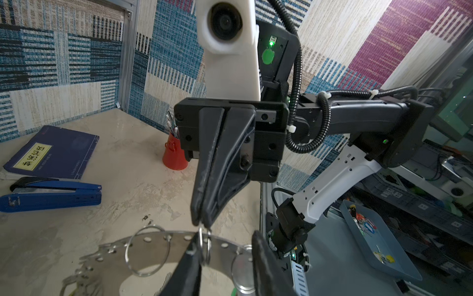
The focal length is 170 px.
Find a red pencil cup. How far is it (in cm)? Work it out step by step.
Location: (175, 160)
Edges: (167, 140), (178, 170)
Apparent size = √((178 − 167)² + (170 − 140)²) = 32 px
Physical size ≈ 10.5 cm
Depth = focal length × physical size ÷ apparent size = 170 × 10.5 ÷ 32 = 55.8 cm
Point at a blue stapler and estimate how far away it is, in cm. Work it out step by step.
Location: (37, 193)
Edges: (49, 178), (51, 208)
Apparent size = √((51 − 49)² + (208 − 178)²) = 30 px
Physical size ≈ 6.3 cm
Depth = focal length × physical size ÷ apparent size = 170 × 6.3 ÷ 30 = 35.7 cm
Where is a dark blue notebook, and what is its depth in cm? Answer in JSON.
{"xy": [56, 153], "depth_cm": 43.3}
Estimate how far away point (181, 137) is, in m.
0.163
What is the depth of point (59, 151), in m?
0.441
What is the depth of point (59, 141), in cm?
46.2
